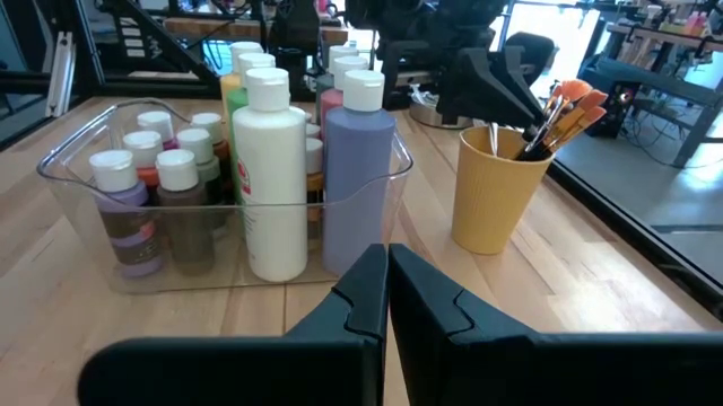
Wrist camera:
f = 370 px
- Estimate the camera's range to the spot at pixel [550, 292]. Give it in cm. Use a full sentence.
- The spot at pixel [550, 292] has a depth from the camera of 32 cm.
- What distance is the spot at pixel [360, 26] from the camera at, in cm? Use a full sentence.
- By my estimate, the spot at pixel [360, 26] is 42 cm from the camera.
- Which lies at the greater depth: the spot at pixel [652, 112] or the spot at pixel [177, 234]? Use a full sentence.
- Between the spot at pixel [652, 112] and the spot at pixel [177, 234], the object deeper in the scene is the spot at pixel [652, 112].
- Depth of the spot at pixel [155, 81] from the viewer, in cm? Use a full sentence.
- The spot at pixel [155, 81] has a depth from the camera of 70 cm.
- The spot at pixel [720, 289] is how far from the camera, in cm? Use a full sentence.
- The distance from the camera to the spot at pixel [720, 289] is 31 cm.
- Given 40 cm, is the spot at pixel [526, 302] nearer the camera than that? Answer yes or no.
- Yes.
